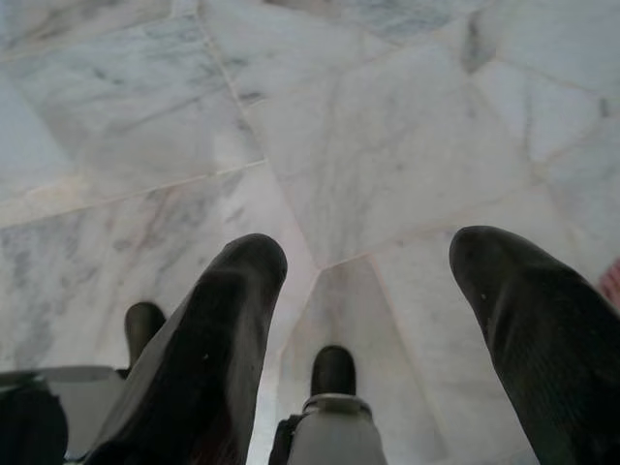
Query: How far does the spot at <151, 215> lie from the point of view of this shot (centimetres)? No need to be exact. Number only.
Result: 69
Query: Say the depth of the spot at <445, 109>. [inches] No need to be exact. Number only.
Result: 27
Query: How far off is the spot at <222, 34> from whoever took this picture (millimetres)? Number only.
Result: 728
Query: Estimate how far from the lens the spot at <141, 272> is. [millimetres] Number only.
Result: 677
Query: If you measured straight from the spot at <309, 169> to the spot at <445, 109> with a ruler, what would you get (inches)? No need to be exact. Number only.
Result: 10
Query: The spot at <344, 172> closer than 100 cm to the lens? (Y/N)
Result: Y
